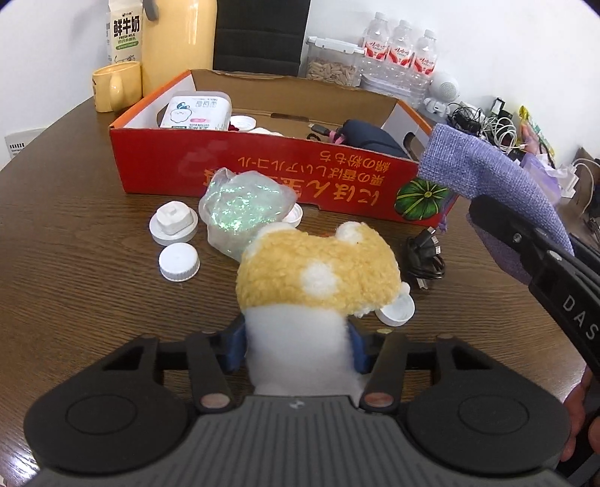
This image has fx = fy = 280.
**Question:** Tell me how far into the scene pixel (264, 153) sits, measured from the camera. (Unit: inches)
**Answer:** 8.1 in or so.

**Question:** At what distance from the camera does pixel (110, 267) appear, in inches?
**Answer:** 7.0 in, roughly.

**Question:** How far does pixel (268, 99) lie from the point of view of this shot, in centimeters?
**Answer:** Depth: 37.4 cm.

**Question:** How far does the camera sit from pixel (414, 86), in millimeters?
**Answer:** That's 550 mm.

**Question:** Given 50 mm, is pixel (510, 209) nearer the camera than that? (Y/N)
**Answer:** N.

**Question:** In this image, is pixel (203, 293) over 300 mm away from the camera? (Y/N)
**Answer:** N.

